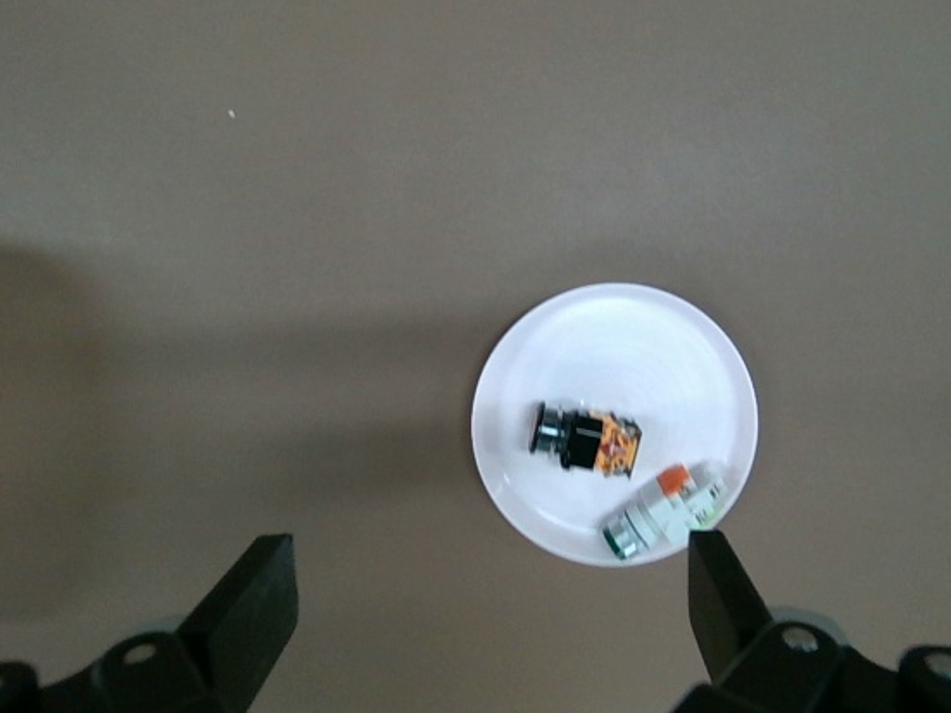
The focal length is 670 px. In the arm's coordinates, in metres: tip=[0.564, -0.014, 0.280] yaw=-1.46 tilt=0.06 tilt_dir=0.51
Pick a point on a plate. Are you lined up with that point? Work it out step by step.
Plate: pixel (625, 349)
Spot straight below the gripper: (524, 364)
Offset right in the picture ≈ 0.066 m
Offset up in the picture ≈ 0.010 m
Picture right, in the arm's axes = (cos(yaw), sin(yaw)) = (cos(-1.46), sin(-1.46)) = (0.111, -0.994)
Picture up, in the arm's axes = (-sin(yaw), cos(yaw)) = (0.994, 0.111)
Move = offset right × picture right + offset up × picture up = 0.066 × (0.111, -0.994) + 0.010 × (0.994, 0.111) = (0.017, -0.064) m
Target = tip + move = (0.564, -0.014) + (0.017, -0.064) = (0.581, -0.078) m
Distance to move = √(0.017² + (-0.064)²) = 0.066 m
Lined up (within 0.02 m)? 0.066 ≥ 0.02, so no
